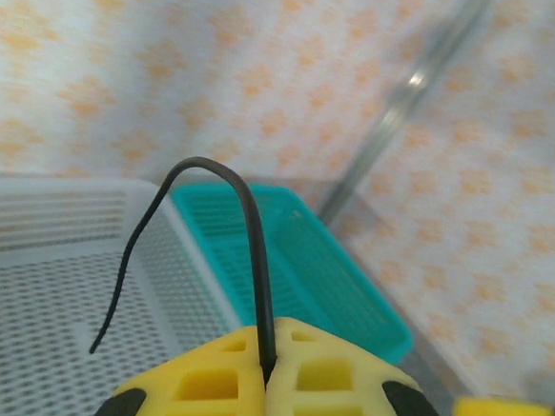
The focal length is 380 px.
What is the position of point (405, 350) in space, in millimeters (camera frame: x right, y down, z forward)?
(178, 198, 524)

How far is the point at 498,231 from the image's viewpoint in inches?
25.48

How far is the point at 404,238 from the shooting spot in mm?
775

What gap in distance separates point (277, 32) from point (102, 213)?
0.345 meters

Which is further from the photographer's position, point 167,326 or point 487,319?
point 487,319

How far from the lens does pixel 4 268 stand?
0.449 m

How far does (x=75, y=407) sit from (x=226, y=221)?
348mm

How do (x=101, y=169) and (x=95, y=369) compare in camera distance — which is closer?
(x=95, y=369)

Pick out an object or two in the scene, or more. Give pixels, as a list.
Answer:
- black cable (250,210)

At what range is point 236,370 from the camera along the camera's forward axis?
2.75 inches

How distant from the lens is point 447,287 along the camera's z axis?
2.345ft

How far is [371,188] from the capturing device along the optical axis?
82.6 cm

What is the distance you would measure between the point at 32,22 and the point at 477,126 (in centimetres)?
66.5

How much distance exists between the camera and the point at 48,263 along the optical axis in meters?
0.481

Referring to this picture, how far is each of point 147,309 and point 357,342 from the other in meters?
0.324

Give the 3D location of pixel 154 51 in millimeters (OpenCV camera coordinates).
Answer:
(-142, -180, 424)

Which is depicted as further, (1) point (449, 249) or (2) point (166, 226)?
(1) point (449, 249)

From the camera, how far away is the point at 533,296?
613mm
